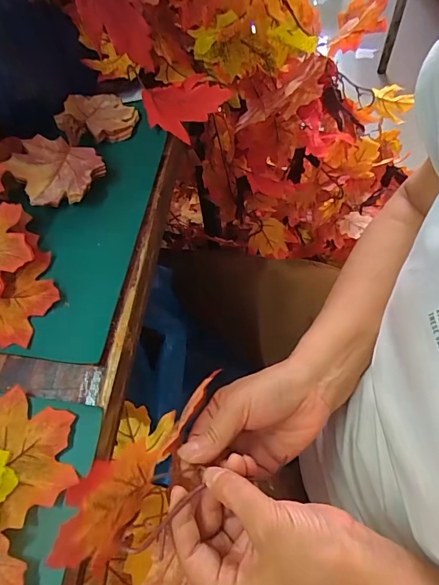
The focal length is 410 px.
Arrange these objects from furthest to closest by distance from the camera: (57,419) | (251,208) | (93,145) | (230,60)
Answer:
1. (251,208)
2. (230,60)
3. (93,145)
4. (57,419)

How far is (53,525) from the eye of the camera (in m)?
0.287

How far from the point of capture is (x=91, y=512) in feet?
0.819

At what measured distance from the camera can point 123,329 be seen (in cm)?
34.6

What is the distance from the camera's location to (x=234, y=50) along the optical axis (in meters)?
0.500

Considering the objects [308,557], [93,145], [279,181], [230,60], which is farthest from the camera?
[279,181]

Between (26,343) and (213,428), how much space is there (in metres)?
0.174

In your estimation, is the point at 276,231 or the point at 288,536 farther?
the point at 276,231

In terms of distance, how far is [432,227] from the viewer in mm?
262

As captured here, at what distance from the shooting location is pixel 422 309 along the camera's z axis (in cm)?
25.7

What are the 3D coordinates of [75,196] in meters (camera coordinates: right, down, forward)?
(-0.138, -0.093, 0.391)

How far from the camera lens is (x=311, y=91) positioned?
553 millimetres

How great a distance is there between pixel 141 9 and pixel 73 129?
0.151 meters

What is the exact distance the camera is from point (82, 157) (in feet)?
1.363

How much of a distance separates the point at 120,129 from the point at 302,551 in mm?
421

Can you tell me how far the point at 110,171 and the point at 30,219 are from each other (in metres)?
0.093

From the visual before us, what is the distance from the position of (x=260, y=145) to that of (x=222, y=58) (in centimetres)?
18.1

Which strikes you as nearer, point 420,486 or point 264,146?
point 420,486

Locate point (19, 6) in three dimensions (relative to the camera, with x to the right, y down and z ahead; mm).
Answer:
(-200, -288, 408)

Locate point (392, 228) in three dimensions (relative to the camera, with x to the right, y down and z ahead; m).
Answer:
(0.156, -0.058, 0.366)

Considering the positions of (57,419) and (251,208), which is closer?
(57,419)

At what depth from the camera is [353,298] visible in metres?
0.349

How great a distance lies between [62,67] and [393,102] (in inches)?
20.74
